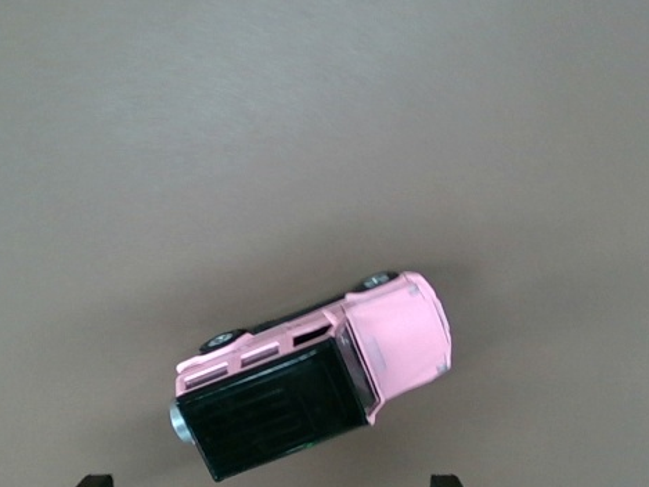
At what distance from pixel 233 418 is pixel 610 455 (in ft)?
0.680

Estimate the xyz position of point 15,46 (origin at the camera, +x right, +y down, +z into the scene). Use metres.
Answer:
(-0.135, -0.086, 0.235)

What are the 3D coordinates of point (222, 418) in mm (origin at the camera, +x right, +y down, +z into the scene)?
(-43, 73, 218)

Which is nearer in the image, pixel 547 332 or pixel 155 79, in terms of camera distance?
pixel 155 79

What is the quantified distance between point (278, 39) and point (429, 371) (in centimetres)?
16.3

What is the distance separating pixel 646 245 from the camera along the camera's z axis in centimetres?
26.8

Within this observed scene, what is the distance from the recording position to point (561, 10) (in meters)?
0.250

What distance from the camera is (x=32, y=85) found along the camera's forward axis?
238 mm

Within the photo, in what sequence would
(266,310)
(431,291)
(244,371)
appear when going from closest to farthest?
(244,371) → (431,291) → (266,310)

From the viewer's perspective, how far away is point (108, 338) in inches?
10.10

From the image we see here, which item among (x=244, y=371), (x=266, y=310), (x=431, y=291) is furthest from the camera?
(x=266, y=310)

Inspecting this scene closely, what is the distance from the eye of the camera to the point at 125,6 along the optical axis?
236mm

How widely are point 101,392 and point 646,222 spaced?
0.926 feet

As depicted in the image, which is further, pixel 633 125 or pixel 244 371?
pixel 633 125

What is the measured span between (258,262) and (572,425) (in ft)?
0.610

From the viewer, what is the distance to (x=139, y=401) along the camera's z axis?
0.262 m

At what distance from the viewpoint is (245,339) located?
0.817ft

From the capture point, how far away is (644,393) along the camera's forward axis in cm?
28.0

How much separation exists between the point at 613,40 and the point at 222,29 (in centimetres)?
17.7

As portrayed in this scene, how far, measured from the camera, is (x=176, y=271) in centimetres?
25.5

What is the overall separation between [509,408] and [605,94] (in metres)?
0.160

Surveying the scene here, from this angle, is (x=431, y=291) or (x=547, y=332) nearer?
(x=431, y=291)

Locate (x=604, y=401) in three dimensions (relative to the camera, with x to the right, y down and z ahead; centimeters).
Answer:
(14.6, 8.3, 27.9)
